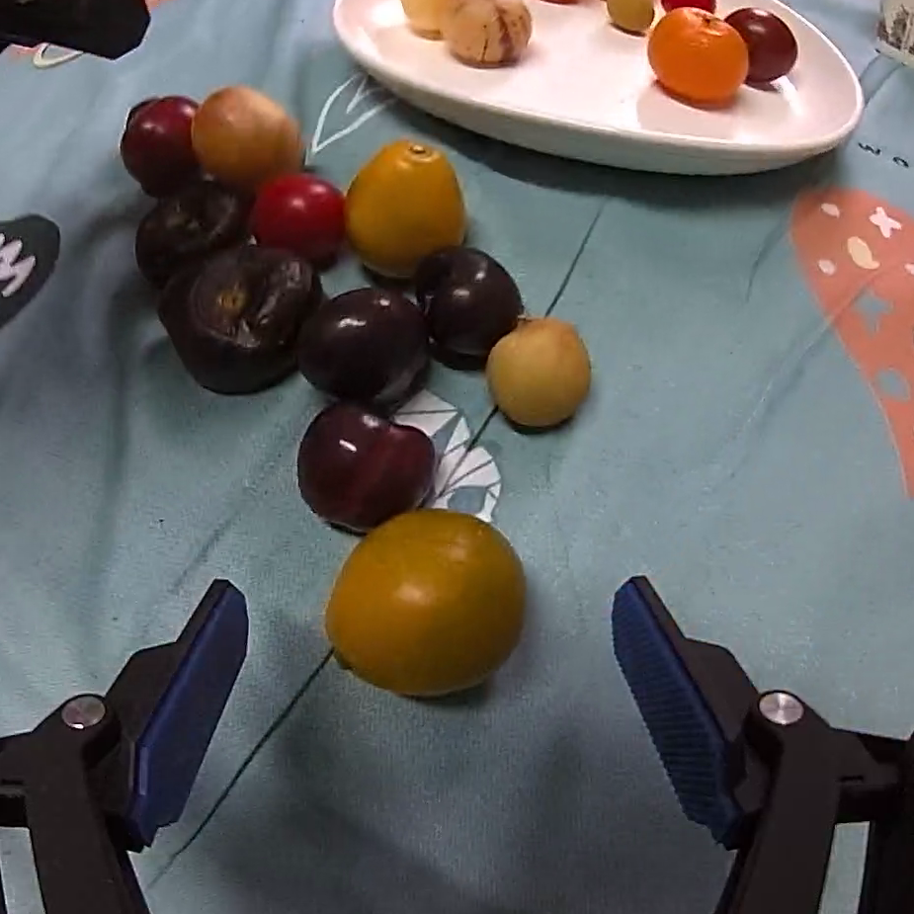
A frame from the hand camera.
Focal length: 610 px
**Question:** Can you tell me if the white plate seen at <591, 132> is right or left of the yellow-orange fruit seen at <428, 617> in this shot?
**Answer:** Right

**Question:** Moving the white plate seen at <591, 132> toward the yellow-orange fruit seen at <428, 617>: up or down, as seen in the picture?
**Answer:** Down

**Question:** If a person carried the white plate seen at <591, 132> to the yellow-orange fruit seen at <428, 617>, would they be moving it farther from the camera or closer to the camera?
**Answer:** Closer

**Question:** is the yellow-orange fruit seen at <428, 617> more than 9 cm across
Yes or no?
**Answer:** No

